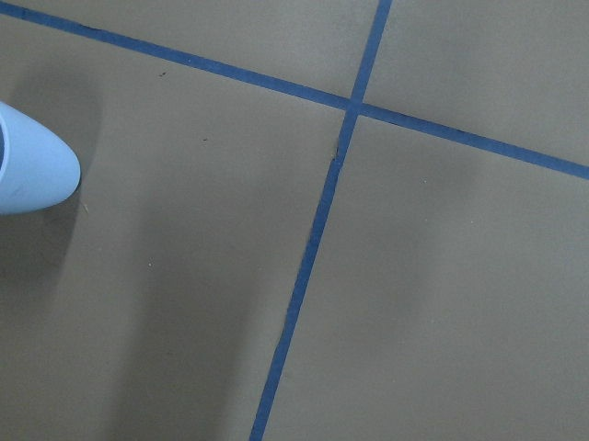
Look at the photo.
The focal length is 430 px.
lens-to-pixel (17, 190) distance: 0.266 m
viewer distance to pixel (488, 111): 0.349 m
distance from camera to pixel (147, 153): 0.352 m
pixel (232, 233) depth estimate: 0.349 m
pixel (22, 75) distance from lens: 0.355 m
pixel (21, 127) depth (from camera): 0.265 m
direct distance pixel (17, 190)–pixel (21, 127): 0.040 m
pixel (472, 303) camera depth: 0.345 m
